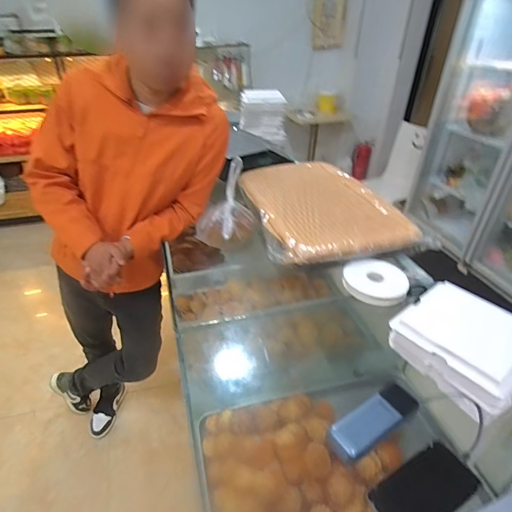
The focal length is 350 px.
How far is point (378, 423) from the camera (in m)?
0.542
